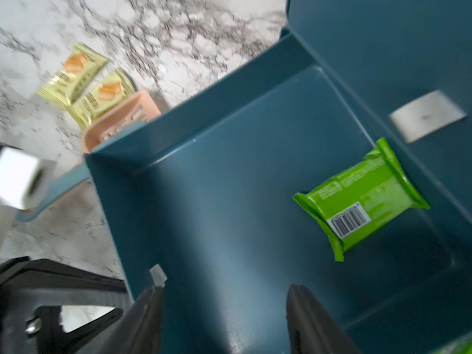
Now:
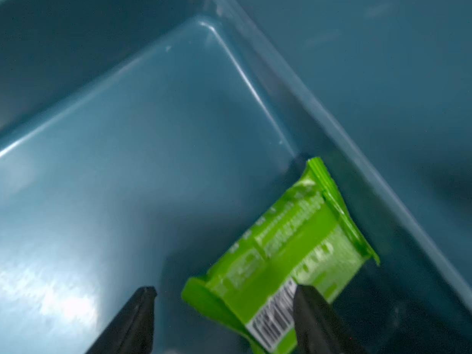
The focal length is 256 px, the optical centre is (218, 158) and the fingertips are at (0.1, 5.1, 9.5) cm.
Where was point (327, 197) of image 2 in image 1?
[388, 160]
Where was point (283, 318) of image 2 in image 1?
[352, 224]
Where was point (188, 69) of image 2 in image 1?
[302, 92]
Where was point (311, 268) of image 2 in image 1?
[373, 199]
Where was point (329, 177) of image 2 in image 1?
[391, 150]
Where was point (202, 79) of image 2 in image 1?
[309, 97]
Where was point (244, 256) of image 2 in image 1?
[329, 184]
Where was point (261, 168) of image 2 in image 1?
[348, 145]
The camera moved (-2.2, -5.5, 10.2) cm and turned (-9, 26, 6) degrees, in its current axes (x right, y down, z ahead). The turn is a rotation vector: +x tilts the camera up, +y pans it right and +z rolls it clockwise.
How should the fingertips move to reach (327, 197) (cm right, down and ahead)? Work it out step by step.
Match in image 1: (388, 160)
Lens distortion: small
With the camera's turn undone = (388, 160) rotated by (9, -26, -6) degrees = (251, 112)
Shift in y = 112 - 197 = -85 px
Pixels from centre = 112 - 158 = -46 px
Depth = (focal length × move down - pixels from centre × move ahead) / shift = (256 × (-5.5) - (-46) × 10.2) / (-85) = (-1408 - (-469.2)) / (-85) = -938.8 / (-85) = 11.0 cm
Right of the camera = (x - centre x) × depth / focal length = (327 - 218) × 11.0 / 256 = 4.7 cm
Down from the camera = (y - centre y) × depth / focal length = (197 - 158) × 11.0 / 256 = 1.7 cm
From the fingertips = (right, down, depth) - fingertips = (4.7, 1.7, 11.0) - (0.1, 5.1, 9.5) = (4.6, -3.4, 1.5) cm
Between the fingers? no
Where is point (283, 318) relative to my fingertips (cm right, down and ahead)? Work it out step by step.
Match in image 1: (352, 224)
Lens distortion: small
With the camera's turn undone = (352, 224) rotated by (9, -26, -6) degrees = (227, 170)
Shift in y = 170 - 318 = -148 px
Pixels from centre = 170 - 158 = 12 px
Depth = (focal length × move down - pixels from centre × move ahead) / shift = (256 × (-5.5) - 12 × 10.2) / (-148) = (-1408 - 122.4) / (-148) = -1530.4 / (-148) = 10.3 cm
Right of the camera ≈ 2.6 cm
Down from the camera ≈ 6.0 cm
From the fingertips = (right, down, depth) - fingertips = (2.6, 6.0, 10.3) - (0.1, 5.1, 9.5) = (2.5, 0.9, 0.8) cm
Between the fingers? maybe
